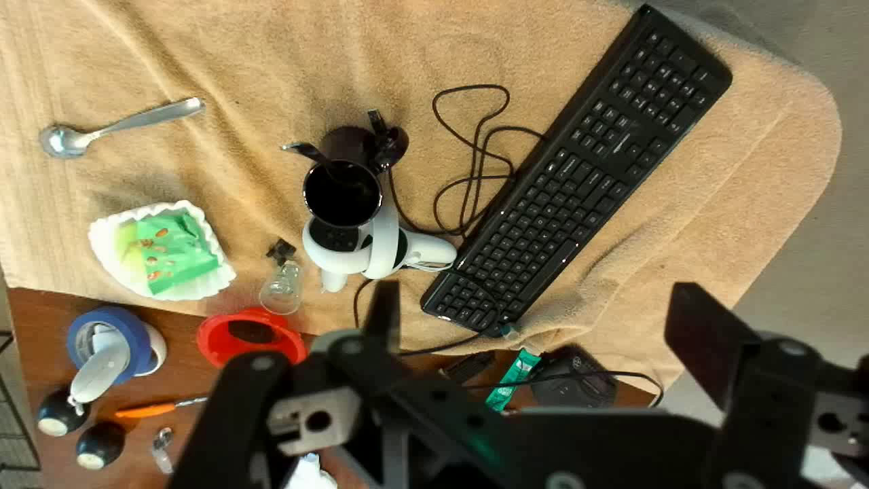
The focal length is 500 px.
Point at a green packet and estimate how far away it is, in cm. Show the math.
Pixel: (179, 259)
Opposite edges: (159, 215), (186, 281)
Size in pixels = √((186 - 159)² + (281 - 215)²) = 71 px
True size ≈ 8.6 cm
Distance = focal length · true size / size in pixels = 500 · 8.6 / 71 = 60.6 cm
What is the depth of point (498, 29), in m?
0.519
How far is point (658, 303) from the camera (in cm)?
73.0
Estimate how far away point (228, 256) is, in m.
0.660
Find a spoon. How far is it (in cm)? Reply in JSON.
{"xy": [64, 141], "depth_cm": 56.6}
